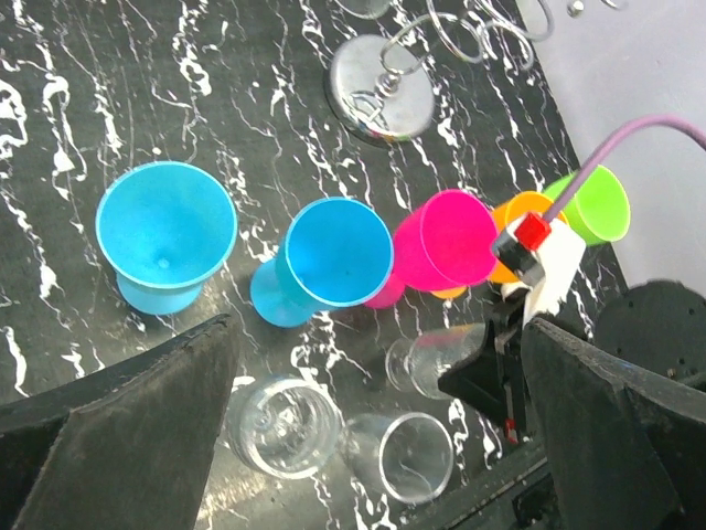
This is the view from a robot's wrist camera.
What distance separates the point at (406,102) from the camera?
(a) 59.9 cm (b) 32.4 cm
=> a
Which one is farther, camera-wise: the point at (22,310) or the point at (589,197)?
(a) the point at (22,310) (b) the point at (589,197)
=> b
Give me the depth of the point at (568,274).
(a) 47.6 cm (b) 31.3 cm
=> b
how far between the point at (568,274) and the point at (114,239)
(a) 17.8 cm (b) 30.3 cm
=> b
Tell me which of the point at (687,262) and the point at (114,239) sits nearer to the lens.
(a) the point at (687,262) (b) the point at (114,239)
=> b
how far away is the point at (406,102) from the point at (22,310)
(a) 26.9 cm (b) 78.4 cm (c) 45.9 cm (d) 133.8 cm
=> c
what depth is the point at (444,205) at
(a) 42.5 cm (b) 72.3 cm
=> a
